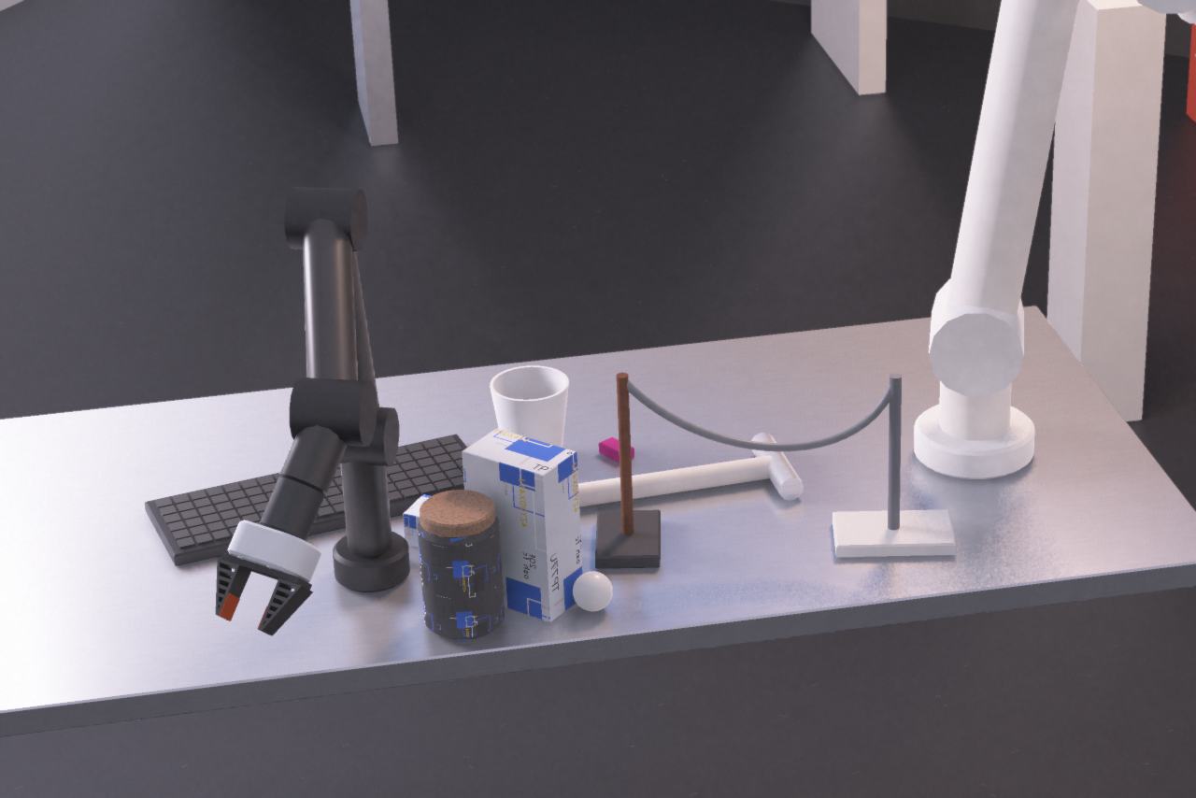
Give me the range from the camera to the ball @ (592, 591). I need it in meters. 2.67
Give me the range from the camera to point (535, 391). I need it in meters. 2.98
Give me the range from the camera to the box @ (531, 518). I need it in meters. 2.64
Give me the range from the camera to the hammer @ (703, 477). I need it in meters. 2.90
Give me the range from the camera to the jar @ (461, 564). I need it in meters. 2.61
